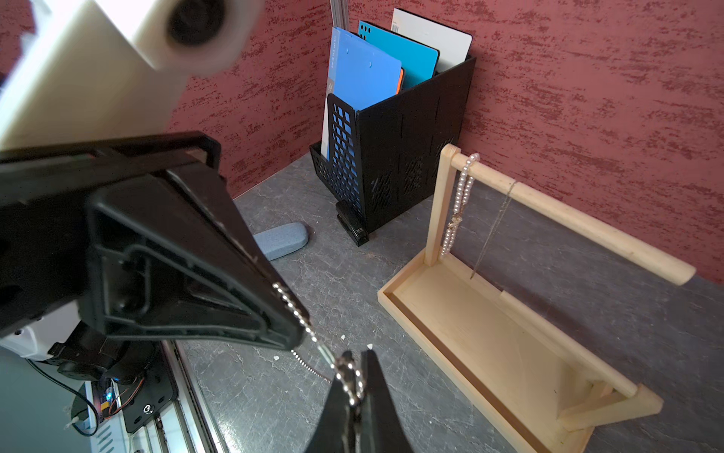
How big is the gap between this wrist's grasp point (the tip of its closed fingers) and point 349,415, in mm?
28

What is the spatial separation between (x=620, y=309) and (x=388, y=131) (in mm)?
473

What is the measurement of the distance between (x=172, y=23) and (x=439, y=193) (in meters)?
0.34

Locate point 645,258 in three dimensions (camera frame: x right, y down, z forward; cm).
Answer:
(25.1, 3.0, 22.1)

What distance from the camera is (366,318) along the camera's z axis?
0.46 metres

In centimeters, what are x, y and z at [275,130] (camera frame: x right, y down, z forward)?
(-24.2, -25.1, 74.8)

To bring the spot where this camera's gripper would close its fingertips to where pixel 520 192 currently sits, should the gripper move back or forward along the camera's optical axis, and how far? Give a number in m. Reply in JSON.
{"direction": "forward", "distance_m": 0.182}

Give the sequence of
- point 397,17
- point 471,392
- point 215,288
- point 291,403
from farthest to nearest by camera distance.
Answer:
point 397,17 > point 291,403 > point 471,392 > point 215,288

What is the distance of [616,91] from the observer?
1.297ft

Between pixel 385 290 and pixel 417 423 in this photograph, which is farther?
pixel 385 290

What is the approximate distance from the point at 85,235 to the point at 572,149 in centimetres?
65.1

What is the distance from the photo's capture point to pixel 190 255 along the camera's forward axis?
0.09m

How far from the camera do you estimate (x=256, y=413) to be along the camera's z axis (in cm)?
38.2

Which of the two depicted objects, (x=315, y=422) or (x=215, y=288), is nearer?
(x=215, y=288)

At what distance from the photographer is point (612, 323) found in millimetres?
409

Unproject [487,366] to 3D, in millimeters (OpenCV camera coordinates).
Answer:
(199, 206, 388)

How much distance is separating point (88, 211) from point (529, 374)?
499 millimetres

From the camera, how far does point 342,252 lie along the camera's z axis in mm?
547

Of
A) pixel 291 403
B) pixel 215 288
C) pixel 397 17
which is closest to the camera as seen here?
pixel 215 288

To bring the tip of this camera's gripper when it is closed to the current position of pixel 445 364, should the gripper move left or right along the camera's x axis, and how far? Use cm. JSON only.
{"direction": "right", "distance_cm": 12.8}

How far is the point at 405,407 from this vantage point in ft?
1.21

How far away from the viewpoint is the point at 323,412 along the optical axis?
6.7 centimetres

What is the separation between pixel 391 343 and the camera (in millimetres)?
425

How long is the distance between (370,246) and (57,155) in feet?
1.60

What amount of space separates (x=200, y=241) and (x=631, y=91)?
58.7 cm

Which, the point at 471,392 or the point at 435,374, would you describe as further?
the point at 435,374

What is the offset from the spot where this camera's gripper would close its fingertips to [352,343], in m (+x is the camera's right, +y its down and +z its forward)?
(-0.010, 0.142, 0.335)
